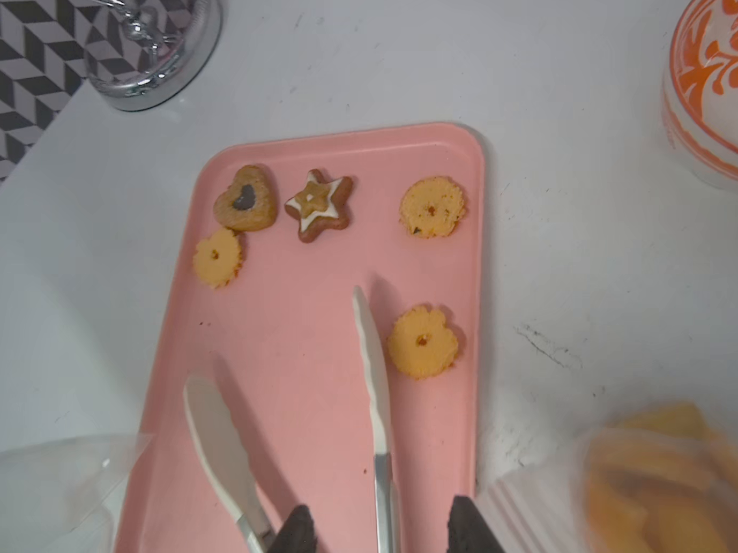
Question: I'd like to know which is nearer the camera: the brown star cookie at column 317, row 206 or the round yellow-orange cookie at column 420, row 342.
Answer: The round yellow-orange cookie.

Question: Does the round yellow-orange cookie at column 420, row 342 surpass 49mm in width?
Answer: No.

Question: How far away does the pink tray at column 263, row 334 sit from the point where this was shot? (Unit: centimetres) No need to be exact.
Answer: Roughly 25cm.

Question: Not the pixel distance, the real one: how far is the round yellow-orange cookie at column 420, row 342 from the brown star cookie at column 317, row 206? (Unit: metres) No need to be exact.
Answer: Roughly 0.11m.

